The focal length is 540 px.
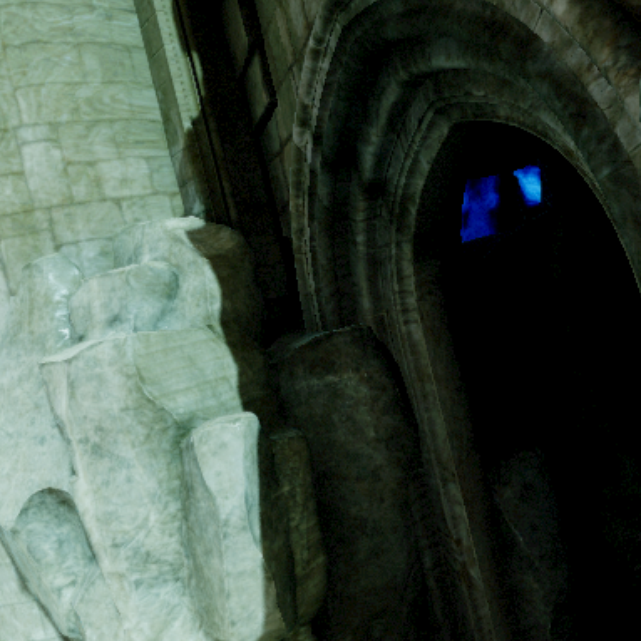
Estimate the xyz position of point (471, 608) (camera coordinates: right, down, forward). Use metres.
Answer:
(1.42, 2.69, 5.00)

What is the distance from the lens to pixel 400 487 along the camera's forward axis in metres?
5.10

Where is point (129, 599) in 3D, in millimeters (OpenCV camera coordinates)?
(-1535, 2266, 4474)

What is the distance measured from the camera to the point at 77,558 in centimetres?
483

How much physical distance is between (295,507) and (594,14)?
4020 millimetres

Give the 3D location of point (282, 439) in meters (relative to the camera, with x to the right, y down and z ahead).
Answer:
(-0.32, 1.01, 4.59)

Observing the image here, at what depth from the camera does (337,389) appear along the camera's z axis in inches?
194

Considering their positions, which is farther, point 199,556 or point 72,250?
point 72,250

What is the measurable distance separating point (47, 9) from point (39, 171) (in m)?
1.58

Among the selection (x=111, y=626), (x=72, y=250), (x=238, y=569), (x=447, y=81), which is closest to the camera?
(x=447, y=81)

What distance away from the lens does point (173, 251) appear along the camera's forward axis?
16.4 ft

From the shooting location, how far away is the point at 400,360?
200 inches

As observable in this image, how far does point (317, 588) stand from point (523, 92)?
13.6 feet

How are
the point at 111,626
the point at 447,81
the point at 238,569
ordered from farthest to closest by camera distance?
the point at 111,626, the point at 238,569, the point at 447,81

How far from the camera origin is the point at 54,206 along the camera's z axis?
510 cm

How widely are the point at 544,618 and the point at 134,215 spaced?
5407 millimetres

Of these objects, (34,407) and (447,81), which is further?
(34,407)

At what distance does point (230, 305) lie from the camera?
4964 millimetres

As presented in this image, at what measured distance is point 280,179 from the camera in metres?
5.56

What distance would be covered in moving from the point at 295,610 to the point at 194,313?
2.64 m

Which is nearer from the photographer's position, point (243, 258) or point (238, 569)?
point (238, 569)

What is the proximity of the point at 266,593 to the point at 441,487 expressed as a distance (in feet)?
5.98

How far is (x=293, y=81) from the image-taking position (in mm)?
4644
